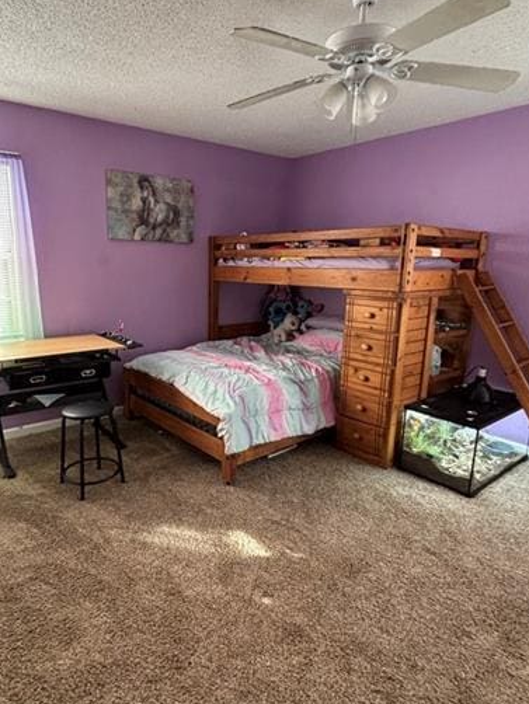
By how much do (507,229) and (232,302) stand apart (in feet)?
8.31

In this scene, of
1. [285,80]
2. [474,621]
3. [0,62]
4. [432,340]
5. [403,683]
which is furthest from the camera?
[432,340]

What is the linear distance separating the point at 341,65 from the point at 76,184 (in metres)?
2.42

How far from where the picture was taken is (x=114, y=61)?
7.96ft

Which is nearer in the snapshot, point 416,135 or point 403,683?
point 403,683

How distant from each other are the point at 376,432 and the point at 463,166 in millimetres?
2283

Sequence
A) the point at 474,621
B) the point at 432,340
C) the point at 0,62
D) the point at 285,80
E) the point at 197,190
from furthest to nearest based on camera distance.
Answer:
the point at 197,190 → the point at 432,340 → the point at 285,80 → the point at 0,62 → the point at 474,621

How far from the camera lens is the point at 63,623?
1.69 metres

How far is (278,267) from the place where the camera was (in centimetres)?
375

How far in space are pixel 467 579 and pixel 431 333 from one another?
170cm

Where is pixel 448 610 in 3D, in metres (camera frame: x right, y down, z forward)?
(0.76, 1.10, 1.97)

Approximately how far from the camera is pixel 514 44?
8.05 feet

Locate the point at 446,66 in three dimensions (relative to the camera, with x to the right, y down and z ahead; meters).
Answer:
(0.72, -1.16, 1.87)

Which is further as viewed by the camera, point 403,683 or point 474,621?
point 474,621

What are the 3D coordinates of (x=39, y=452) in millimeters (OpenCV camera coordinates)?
(-1729, 767, 3150)

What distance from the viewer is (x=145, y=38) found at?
2.19 m

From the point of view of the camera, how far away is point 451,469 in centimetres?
301

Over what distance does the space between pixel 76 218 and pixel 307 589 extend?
316 centimetres

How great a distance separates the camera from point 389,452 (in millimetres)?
3227

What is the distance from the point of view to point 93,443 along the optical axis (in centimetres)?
332

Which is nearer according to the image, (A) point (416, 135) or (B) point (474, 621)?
(B) point (474, 621)

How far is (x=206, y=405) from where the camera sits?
288 cm

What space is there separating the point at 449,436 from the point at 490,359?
1170 mm
